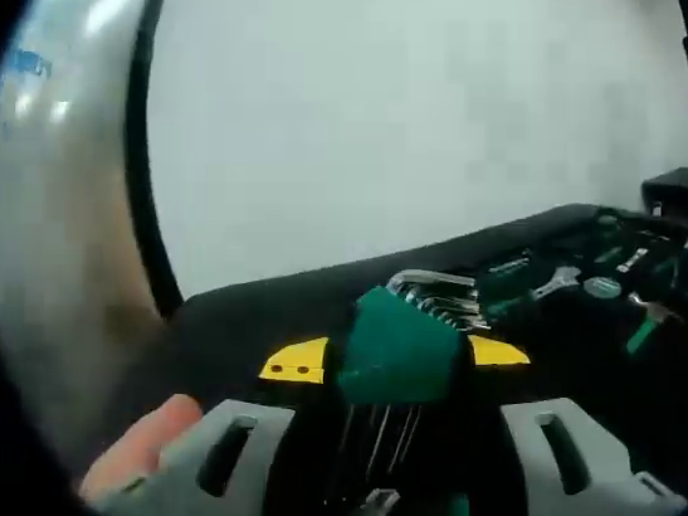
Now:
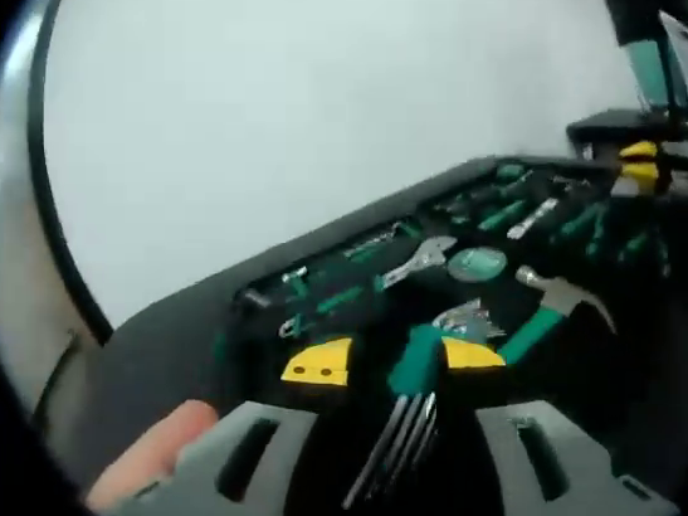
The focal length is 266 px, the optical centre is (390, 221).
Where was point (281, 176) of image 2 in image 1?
[409, 191]
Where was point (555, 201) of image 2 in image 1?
[646, 250]
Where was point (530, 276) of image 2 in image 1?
[636, 298]
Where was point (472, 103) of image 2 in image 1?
[571, 152]
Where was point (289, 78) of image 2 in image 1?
[428, 102]
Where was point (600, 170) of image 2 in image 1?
[677, 228]
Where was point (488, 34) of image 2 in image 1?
[588, 87]
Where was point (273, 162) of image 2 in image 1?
[405, 177]
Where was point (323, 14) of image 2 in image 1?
[458, 47]
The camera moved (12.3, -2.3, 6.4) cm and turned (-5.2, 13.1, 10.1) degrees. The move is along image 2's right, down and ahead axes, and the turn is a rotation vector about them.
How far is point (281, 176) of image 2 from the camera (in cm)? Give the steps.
Same point in image 1: (409, 191)
Lens distortion: too large to triangulate
Depth by eye ~ 53.2 cm
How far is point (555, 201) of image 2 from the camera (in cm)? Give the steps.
Same point in image 1: (646, 250)
Lens distortion: too large to triangulate
Depth by eye ~ 30.0 cm
